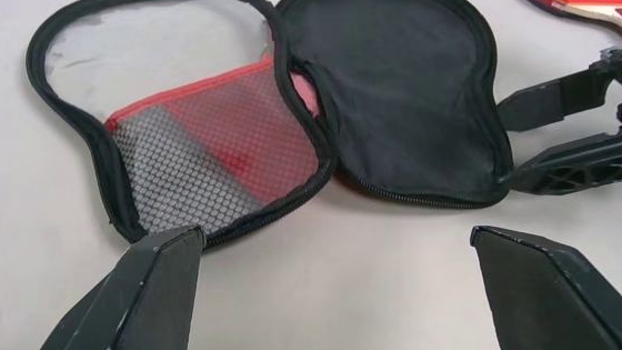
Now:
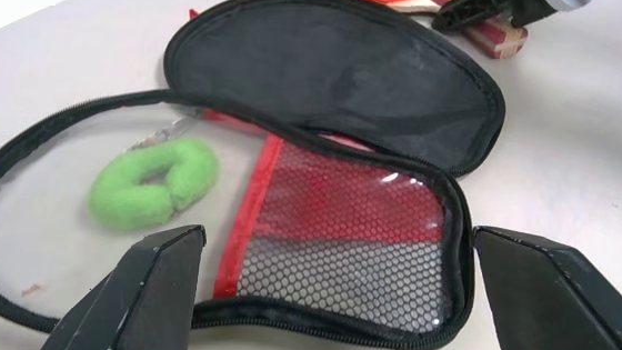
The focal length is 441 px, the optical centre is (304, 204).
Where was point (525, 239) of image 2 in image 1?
on the gripper
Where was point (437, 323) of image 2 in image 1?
hidden
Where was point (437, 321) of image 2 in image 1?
hidden
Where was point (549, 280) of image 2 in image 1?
on the gripper
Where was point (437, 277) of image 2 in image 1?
hidden
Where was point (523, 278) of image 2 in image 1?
on the gripper
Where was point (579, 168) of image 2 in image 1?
out of view
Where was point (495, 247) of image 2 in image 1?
on the gripper
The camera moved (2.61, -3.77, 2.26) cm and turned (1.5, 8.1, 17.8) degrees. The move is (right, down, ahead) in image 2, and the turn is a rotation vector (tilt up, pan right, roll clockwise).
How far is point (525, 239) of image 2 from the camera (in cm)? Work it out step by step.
Same point in image 1: it moves with the camera, so can't triangulate
Depth by eye ~ 8.6 cm
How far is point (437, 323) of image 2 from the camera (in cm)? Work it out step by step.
Same point in image 1: hidden, so can't triangulate
Depth by eye ~ 17.5 cm
